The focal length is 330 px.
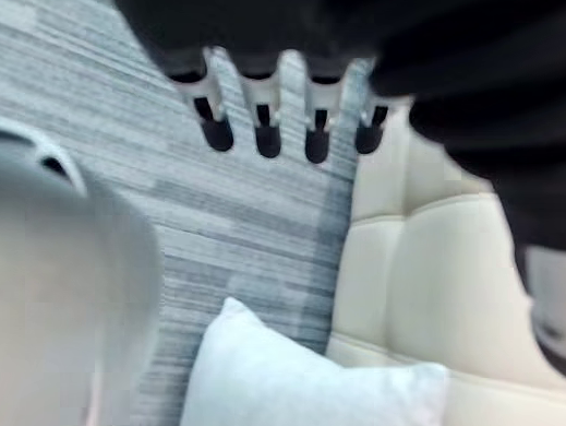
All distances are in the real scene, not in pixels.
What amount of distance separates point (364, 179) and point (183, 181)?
299 mm

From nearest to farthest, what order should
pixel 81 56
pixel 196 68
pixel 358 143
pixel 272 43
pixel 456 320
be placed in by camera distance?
pixel 272 43, pixel 196 68, pixel 358 143, pixel 456 320, pixel 81 56

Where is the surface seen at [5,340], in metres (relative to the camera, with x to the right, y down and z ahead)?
(-0.074, 0.034, 0.094)

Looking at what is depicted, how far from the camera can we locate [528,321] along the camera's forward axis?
26.6cm

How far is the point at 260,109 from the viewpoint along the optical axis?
160 millimetres

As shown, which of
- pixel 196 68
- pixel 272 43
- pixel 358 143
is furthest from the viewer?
pixel 358 143

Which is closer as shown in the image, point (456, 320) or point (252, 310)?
point (456, 320)

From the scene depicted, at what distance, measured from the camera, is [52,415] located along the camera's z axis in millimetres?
109

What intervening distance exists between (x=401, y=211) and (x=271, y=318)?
0.924ft

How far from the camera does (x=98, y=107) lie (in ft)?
1.70

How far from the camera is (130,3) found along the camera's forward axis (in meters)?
0.07

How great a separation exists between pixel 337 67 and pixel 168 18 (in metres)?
0.04

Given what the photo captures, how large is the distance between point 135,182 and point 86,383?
0.44 meters

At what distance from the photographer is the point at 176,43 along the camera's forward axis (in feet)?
0.26

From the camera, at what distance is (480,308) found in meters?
0.29

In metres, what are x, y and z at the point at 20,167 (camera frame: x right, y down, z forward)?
(-0.078, -0.013, 0.107)

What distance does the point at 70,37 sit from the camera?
52.1 cm

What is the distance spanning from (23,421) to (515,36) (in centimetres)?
15.3

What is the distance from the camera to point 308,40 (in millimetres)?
71

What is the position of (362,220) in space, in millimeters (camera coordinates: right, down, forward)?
(130, 12, 532)

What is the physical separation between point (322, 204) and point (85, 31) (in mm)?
454

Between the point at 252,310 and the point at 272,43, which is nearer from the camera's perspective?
the point at 272,43

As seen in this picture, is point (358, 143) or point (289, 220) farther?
point (289, 220)
